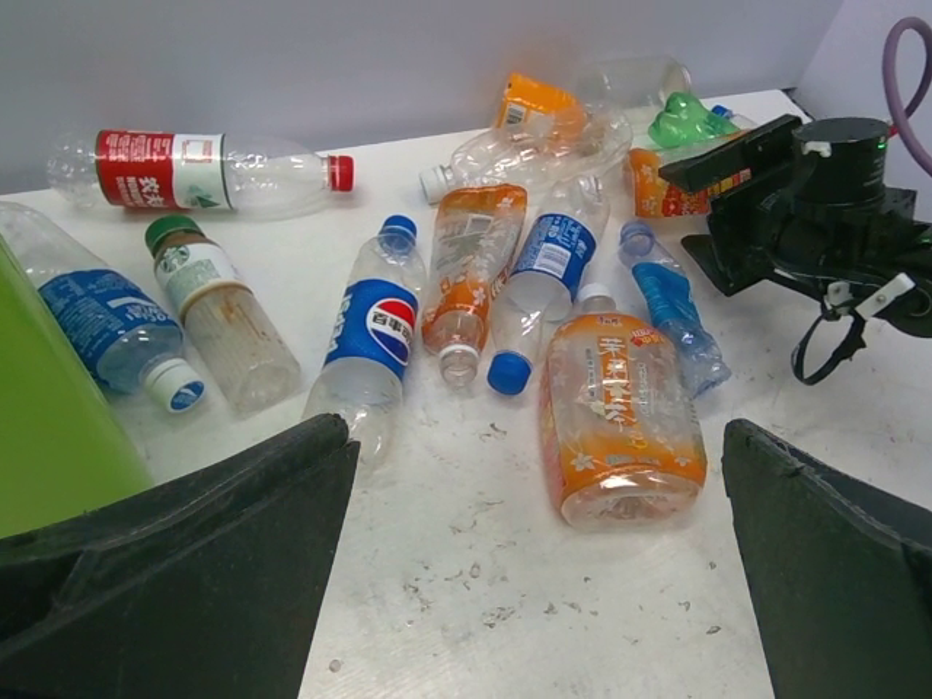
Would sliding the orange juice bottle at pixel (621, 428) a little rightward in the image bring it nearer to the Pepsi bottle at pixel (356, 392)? No
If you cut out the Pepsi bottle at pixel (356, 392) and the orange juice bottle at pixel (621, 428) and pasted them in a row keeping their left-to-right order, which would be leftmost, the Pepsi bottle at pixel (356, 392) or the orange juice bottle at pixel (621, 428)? The Pepsi bottle
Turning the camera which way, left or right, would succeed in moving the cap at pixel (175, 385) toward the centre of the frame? Left
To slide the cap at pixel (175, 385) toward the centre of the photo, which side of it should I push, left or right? Left
